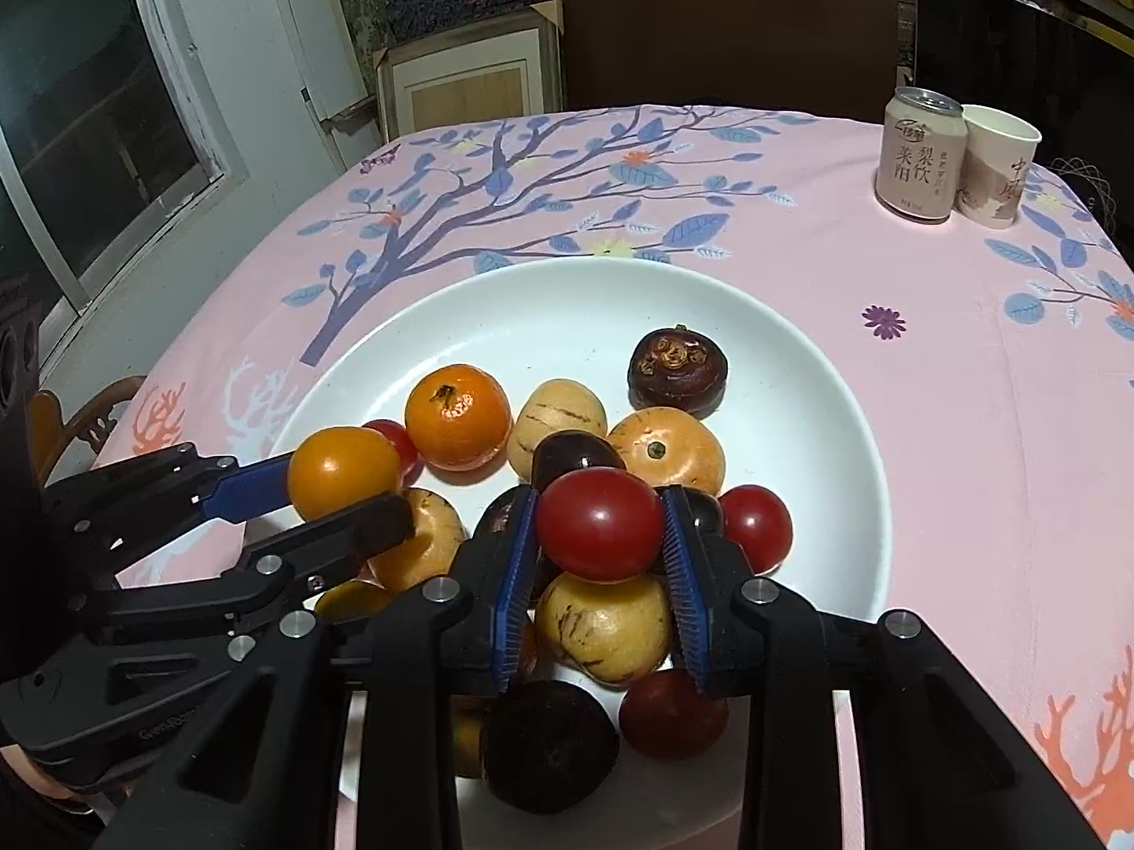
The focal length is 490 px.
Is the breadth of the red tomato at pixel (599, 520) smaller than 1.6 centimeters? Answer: no
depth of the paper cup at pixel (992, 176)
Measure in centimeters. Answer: 24.5
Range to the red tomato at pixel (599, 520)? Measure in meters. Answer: 0.105
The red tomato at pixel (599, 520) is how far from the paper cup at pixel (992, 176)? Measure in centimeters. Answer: 36.6
